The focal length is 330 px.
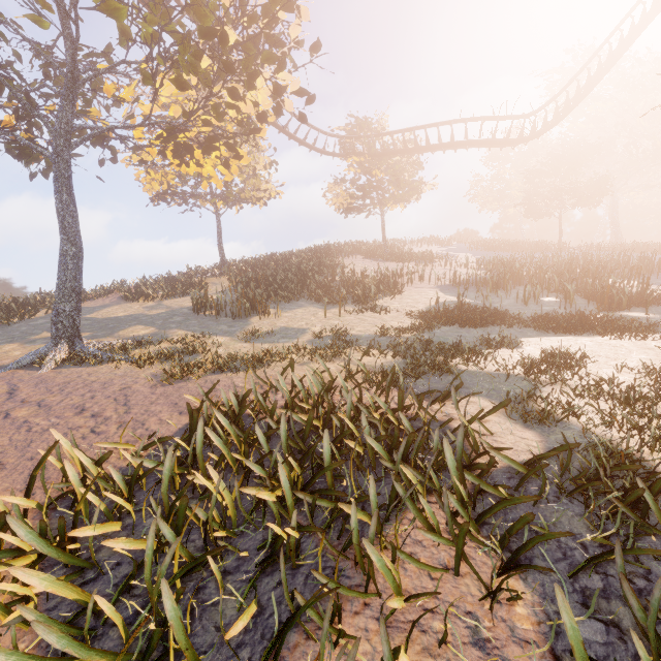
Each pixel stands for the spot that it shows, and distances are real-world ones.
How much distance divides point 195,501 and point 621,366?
30.3 feet

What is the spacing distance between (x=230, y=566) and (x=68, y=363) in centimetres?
984

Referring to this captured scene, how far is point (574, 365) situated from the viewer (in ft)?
25.3

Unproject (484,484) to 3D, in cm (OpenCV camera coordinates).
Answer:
(173, 173, 370)

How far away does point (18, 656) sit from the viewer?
78.5 inches

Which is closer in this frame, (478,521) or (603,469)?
(478,521)

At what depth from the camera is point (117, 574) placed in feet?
9.80

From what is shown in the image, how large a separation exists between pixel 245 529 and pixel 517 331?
10.9 m

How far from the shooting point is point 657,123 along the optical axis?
132ft

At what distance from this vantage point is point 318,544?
3256 millimetres

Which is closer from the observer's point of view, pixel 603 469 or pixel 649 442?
pixel 603 469

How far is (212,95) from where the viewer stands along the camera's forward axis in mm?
11570

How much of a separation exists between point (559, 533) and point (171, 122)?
15.6 meters

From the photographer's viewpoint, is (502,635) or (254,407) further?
(254,407)

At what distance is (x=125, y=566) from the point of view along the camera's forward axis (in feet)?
10.1

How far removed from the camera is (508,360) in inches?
335

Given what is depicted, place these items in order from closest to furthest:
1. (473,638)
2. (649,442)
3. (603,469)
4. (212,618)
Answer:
(473,638) → (212,618) → (603,469) → (649,442)

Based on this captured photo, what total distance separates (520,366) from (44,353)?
44.1ft

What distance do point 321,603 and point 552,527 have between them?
8.06ft

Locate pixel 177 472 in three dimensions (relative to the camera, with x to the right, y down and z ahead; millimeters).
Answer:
(-1932, 1789, 4164)

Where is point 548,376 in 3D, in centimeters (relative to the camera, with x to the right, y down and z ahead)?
(498, 105, 753)

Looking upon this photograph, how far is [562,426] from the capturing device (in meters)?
5.41

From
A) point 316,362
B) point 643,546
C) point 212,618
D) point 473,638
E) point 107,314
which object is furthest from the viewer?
point 107,314
